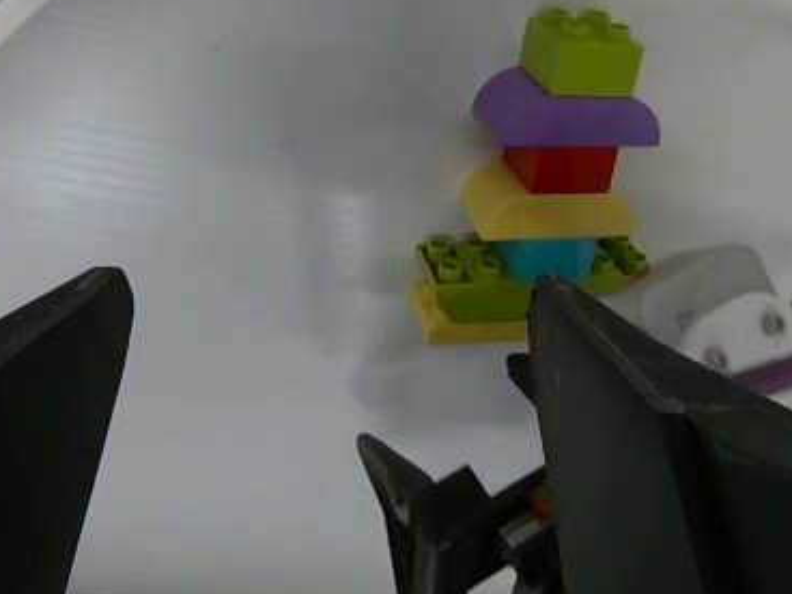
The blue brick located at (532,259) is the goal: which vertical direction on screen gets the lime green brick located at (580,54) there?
Down.
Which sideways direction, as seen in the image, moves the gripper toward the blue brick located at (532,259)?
Right.
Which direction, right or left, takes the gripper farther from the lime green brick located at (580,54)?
Left.
